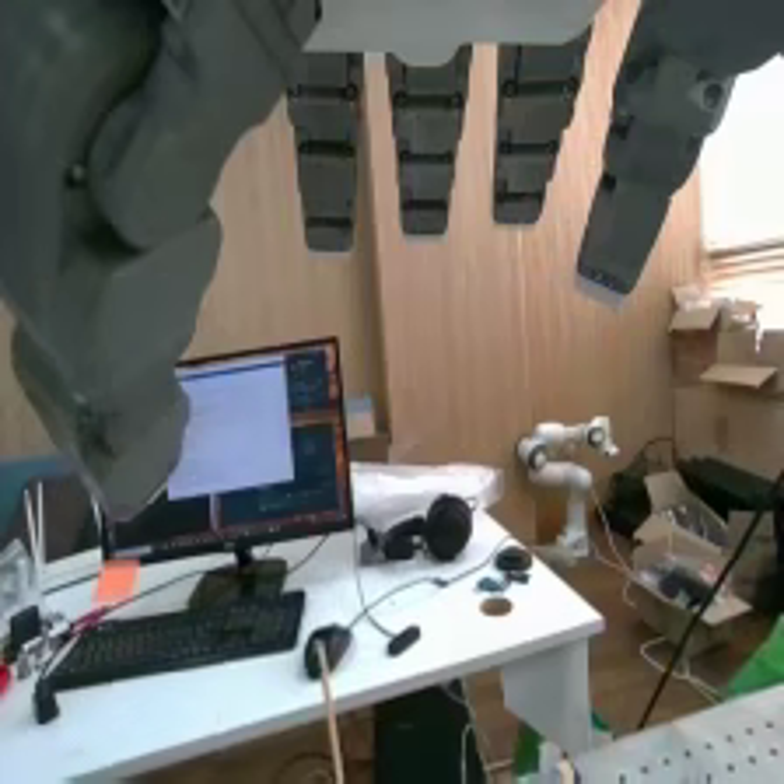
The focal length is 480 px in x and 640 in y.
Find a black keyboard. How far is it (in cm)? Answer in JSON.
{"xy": [106, 652], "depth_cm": 86.9}
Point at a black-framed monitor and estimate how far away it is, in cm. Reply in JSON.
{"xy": [264, 453], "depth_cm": 104.4}
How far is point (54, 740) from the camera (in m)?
0.71
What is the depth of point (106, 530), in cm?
101.8
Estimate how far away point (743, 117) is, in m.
2.82
